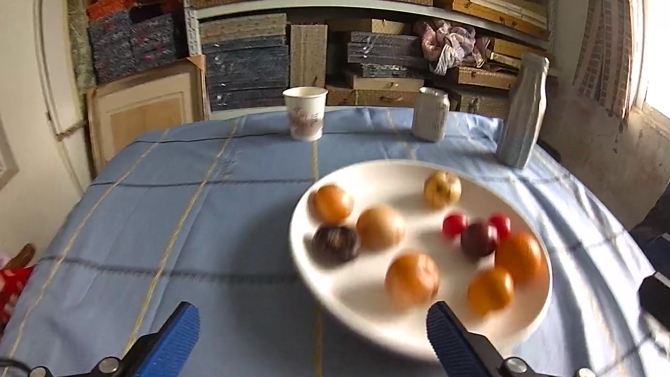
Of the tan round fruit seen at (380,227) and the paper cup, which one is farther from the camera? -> the paper cup
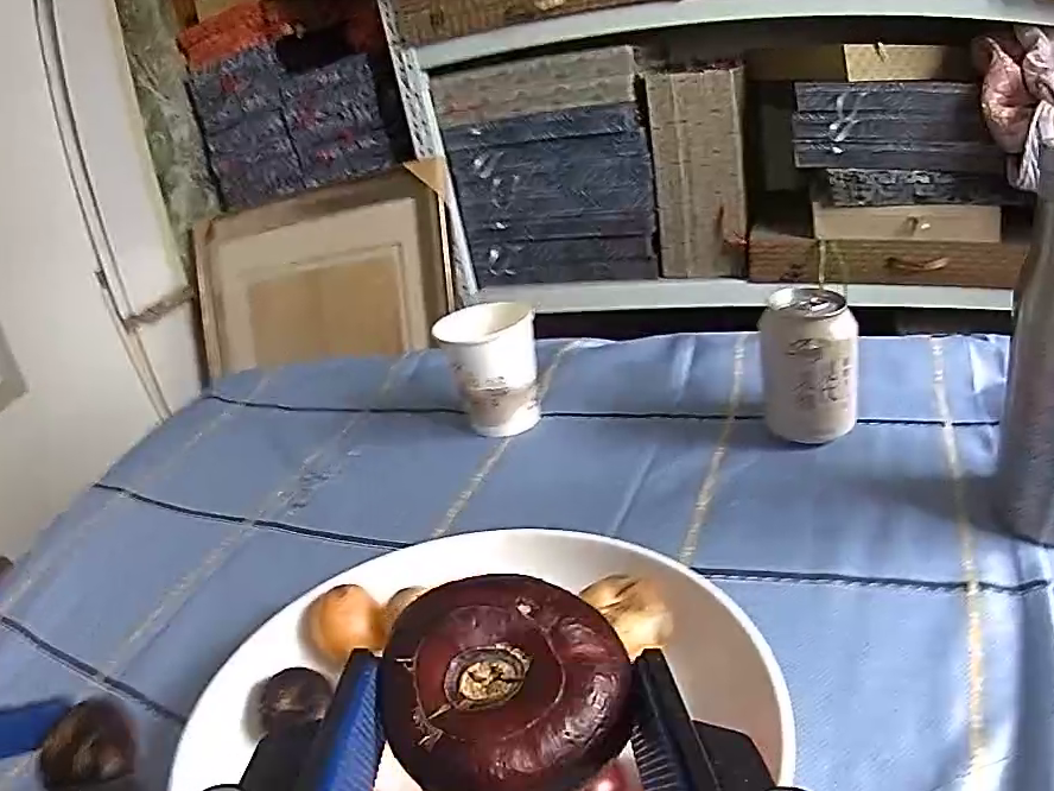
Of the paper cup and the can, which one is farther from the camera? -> the paper cup
